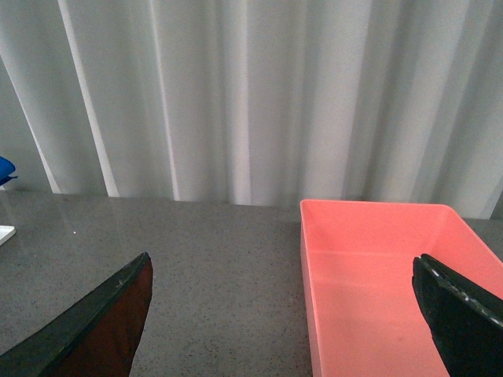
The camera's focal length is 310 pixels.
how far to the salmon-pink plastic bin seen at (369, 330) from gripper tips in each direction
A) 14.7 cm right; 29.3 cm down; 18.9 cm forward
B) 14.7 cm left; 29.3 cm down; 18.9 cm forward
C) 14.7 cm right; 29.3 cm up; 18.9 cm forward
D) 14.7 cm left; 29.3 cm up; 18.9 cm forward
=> A)
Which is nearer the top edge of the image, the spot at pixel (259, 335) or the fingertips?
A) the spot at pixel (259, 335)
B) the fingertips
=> B)
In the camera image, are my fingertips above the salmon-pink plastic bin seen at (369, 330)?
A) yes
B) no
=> A)
